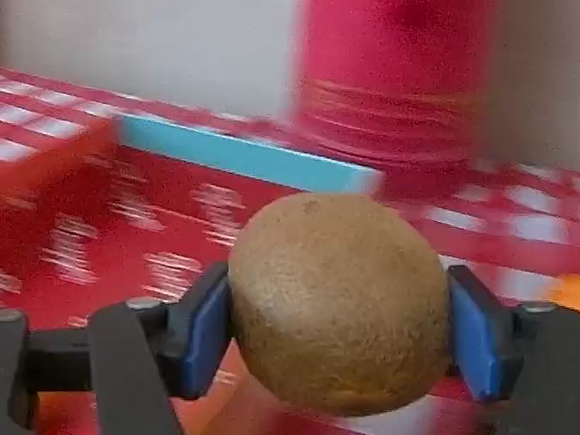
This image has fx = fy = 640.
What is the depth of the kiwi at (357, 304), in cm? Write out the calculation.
True span ≈ 4.1 cm
Opposite edges: (232, 304), (448, 304)
Apparent span = 448 − 232 = 216 px
Depth = focal length × true span / apparent span = 640 × 4.1 / 216 = 12.1 cm
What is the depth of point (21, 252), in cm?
30.0
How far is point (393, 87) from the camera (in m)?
0.409
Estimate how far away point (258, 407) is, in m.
0.204
